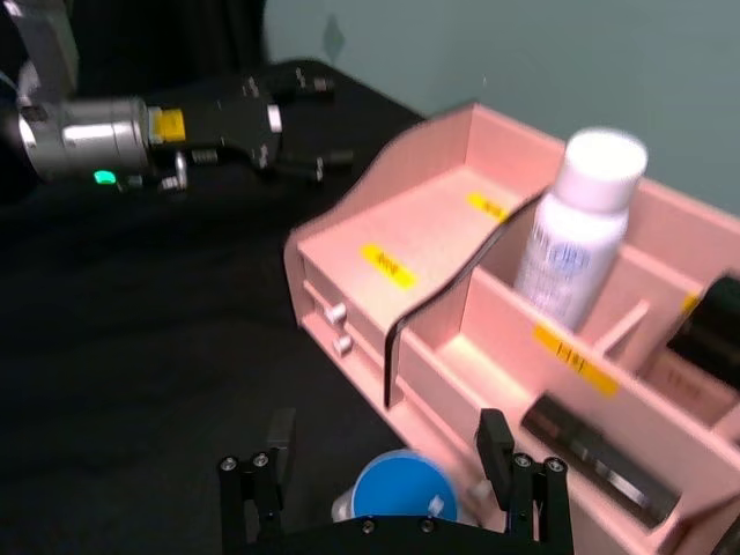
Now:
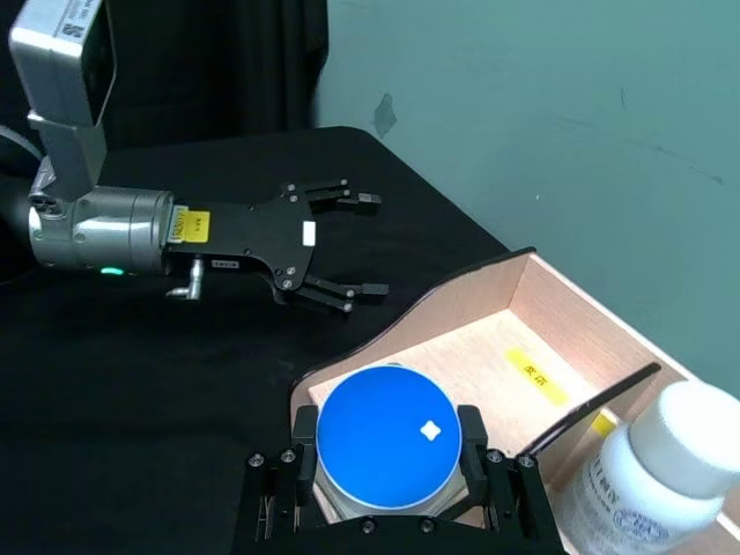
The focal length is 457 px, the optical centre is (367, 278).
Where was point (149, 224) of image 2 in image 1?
[130, 124]
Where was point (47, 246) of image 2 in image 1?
[43, 156]
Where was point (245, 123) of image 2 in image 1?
[199, 74]
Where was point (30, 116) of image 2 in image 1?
[11, 9]
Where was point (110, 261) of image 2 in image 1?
[101, 163]
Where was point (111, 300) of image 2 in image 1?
[106, 233]
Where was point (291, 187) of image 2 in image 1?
[251, 80]
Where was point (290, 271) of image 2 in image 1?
[264, 149]
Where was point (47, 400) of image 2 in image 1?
[70, 316]
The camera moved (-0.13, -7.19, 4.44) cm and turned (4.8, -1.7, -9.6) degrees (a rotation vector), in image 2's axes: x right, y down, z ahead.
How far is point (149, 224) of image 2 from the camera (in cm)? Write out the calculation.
In image 1: (130, 124)
Lens distortion: small
Corrected for the turn = (130, 124) rotated by (-4.8, 1.7, 9.6) degrees = (178, 133)
Shift in y = 133 - 224 = -91 px
Pixels from centre = 133 - 278 = -145 px
Depth = (focal length * move down - pixels from centre * move ahead) / shift = (457 * (-7.19) - (-145) * 4.44) / (-91) = (-3285.83 - (-643.8)) / (-91) = -2642.03 / (-91) = 29.0 cm
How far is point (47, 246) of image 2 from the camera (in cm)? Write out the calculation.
In image 1: (43, 156)
Lens distortion: small
Corrected for the turn = (43, 156) rotated by (-4.8, 1.7, 9.6) degrees = (90, 149)
Shift in y = 149 - 246 = -97 px
Pixels from centre = 149 - 278 = -129 px
Depth = (focal length * move down - pixels from centre * move ahead) / shift = (457 * (-7.19) - (-129) * 4.44) / (-97) = (-3285.83 - (-572.76)) / (-97) = -2713.07 / (-97) = 28.0 cm
